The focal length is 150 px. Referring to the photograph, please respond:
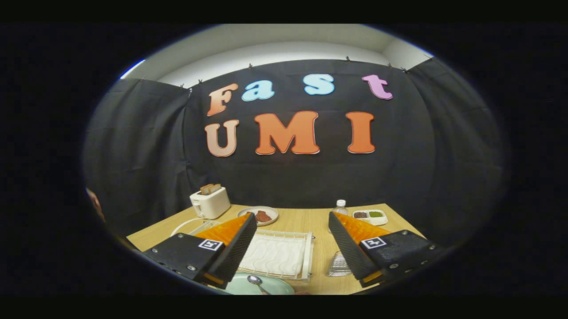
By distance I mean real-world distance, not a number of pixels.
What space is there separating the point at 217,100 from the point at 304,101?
59.6 cm

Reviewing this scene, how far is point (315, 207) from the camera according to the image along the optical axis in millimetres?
787

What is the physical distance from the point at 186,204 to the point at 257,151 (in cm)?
74.4

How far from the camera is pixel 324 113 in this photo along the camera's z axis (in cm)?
69.9

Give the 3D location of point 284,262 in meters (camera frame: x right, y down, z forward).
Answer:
(-0.014, 0.325, 0.336)

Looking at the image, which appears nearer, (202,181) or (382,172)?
(382,172)

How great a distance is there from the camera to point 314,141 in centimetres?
73.2

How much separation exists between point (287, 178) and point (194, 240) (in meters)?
0.72

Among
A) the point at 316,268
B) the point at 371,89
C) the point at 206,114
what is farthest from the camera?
the point at 206,114

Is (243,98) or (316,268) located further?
(243,98)

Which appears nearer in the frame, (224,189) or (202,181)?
(224,189)

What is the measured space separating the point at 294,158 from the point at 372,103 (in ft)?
1.85

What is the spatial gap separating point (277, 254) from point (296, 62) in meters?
1.09

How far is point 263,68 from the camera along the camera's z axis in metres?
0.72

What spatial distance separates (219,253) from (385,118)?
896 mm

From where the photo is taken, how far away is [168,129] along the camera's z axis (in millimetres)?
787

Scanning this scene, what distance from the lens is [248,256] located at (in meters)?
0.36

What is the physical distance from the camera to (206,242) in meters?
0.07

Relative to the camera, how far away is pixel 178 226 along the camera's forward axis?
1.530ft

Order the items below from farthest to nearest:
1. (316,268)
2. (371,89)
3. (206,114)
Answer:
(206,114), (371,89), (316,268)

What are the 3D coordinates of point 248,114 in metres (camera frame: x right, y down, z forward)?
(-0.236, -0.339, 0.784)

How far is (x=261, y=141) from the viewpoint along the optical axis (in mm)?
789

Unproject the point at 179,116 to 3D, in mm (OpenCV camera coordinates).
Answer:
(-862, -443, 842)
